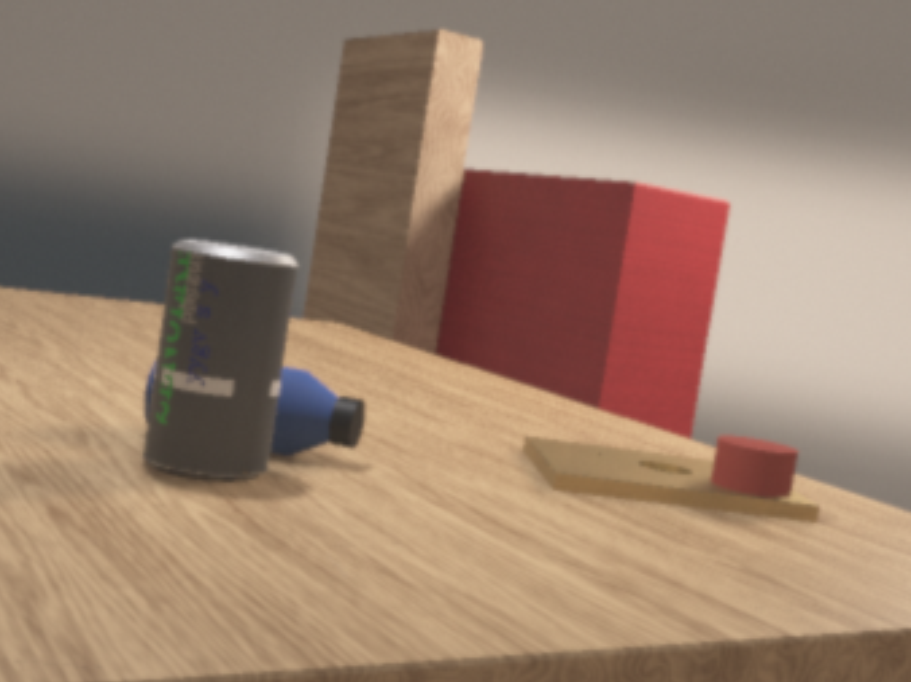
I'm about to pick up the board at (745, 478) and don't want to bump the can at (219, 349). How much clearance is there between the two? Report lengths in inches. 7 in
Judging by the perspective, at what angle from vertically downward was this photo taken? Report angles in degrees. 85 degrees
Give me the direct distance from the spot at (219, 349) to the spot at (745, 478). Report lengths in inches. 14 in
